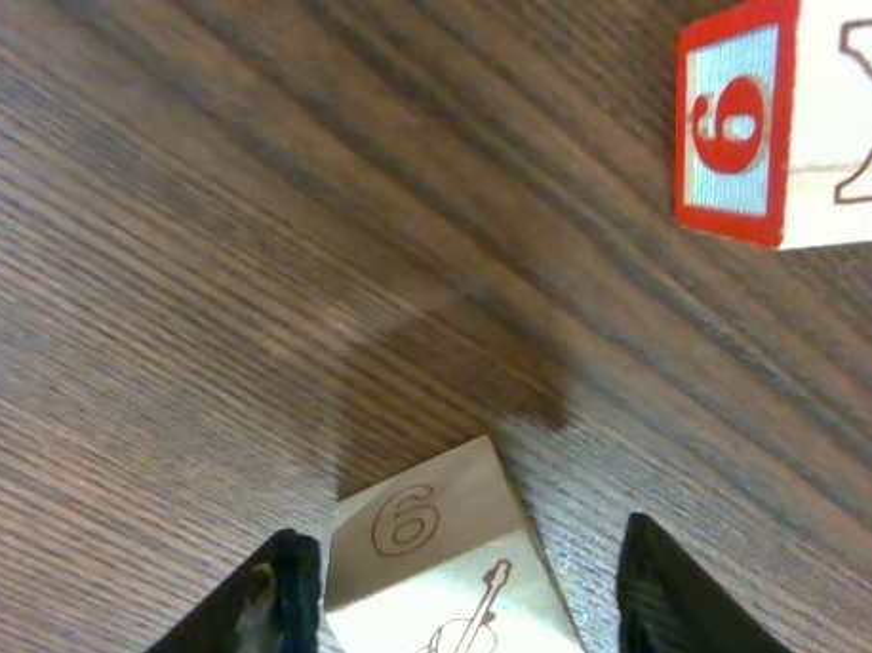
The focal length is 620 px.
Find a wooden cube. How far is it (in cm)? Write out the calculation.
Location: (448, 615)
Edge pixels: (341, 643), (541, 554)
Size in pixels = √((541 - 341)² + (643 - 554)²) = 219 px
True size ≈ 3.1 cm
Distance from the camera = focal length · true size / size in pixels = 620 · 3.1 / 219 = 8.8 cm
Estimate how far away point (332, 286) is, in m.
0.104
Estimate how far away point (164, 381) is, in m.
0.106
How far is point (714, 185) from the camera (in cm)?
9.1
